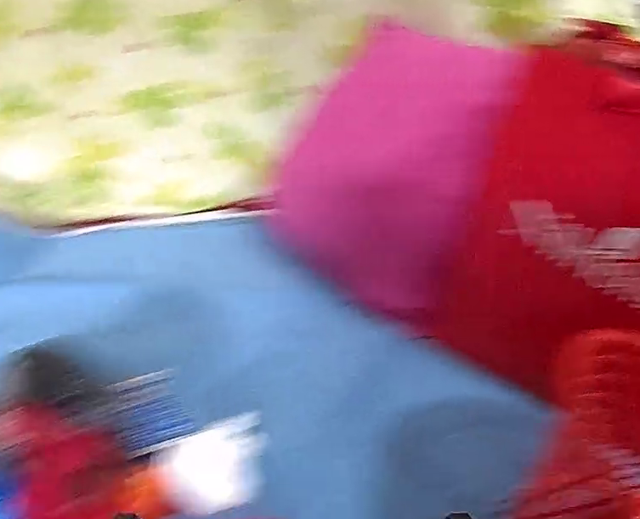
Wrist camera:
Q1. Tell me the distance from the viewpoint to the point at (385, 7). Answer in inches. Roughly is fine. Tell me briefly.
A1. Measured from the camera, the point at (385, 7) is 30 inches away.

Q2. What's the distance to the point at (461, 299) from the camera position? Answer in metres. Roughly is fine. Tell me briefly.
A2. The camera is separated from the point at (461, 299) by 0.50 metres.

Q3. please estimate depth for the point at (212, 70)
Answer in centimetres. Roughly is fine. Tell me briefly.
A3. From the viewpoint of this photo, the point at (212, 70) is 93 centimetres away.

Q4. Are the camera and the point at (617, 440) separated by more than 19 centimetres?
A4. Yes

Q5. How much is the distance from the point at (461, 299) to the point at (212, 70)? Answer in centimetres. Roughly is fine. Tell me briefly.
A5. The point at (461, 299) and the point at (212, 70) are 68 centimetres apart.

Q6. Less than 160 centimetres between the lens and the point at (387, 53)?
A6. Yes

